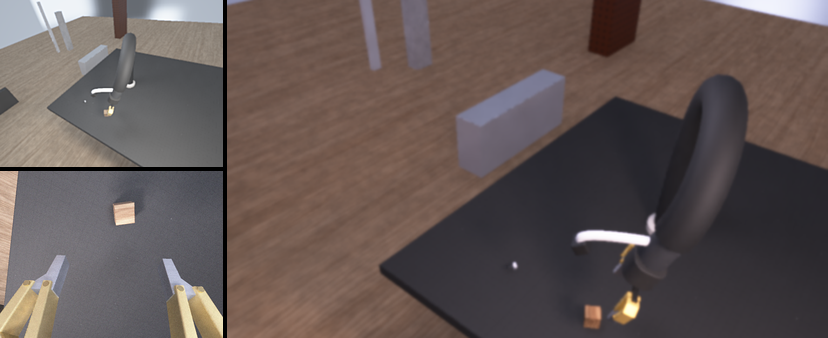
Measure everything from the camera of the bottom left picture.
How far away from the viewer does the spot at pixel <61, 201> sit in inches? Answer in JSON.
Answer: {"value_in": 7.7}
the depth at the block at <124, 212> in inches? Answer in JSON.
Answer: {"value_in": 7.1}
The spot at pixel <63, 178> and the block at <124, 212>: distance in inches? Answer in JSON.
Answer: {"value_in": 4.1}
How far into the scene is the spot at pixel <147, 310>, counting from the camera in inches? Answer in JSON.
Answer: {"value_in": 12.9}
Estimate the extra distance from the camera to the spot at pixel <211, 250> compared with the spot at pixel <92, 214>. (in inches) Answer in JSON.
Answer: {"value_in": 1.8}
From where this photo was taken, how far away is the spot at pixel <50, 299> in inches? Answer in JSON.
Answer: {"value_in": 3.6}
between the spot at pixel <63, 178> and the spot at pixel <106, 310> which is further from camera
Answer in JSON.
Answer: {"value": "spot at pixel <106, 310>"}
